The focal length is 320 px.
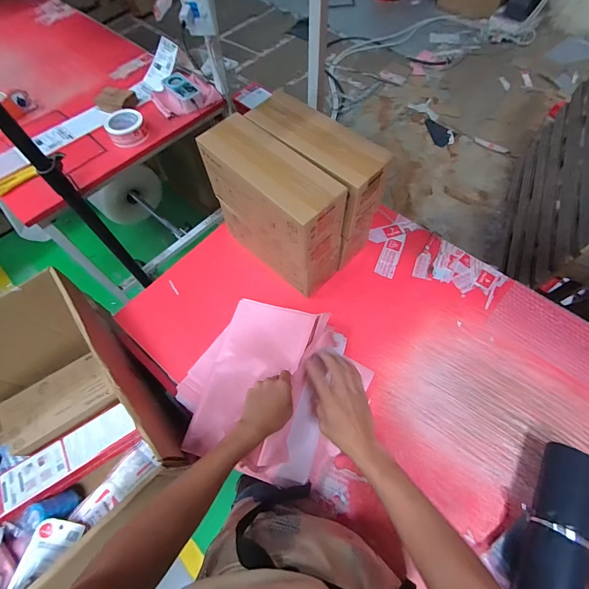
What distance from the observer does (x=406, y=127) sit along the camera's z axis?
2263mm

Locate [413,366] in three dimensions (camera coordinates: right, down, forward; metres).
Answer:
(0.257, 0.155, 0.692)

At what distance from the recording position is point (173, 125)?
0.985 meters

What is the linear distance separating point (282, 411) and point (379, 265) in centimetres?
46.0

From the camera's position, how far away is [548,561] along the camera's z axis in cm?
49.3

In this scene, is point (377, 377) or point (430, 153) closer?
point (377, 377)

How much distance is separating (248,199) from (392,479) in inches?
20.01

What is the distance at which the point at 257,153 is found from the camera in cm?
57.7

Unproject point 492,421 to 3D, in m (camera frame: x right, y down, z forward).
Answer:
(0.396, 0.253, 0.642)

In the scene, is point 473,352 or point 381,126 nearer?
point 473,352

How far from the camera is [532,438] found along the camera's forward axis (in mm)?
629

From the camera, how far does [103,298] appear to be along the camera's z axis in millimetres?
1977

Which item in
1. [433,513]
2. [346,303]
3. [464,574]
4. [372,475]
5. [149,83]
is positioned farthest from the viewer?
[149,83]

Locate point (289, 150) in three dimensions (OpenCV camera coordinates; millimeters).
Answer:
(-10, -260, 579)

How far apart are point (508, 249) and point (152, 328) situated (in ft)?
5.847

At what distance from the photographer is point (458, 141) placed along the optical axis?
7.173 feet

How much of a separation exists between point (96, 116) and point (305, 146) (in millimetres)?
851

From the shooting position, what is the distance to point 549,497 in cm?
53.5

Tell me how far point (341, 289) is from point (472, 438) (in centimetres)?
40.2

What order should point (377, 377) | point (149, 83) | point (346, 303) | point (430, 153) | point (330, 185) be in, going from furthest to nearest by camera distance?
1. point (430, 153)
2. point (149, 83)
3. point (346, 303)
4. point (377, 377)
5. point (330, 185)

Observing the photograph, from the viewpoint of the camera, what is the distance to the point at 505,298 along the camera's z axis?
2.488 feet

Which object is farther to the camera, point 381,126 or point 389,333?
point 381,126

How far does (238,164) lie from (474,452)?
698 mm
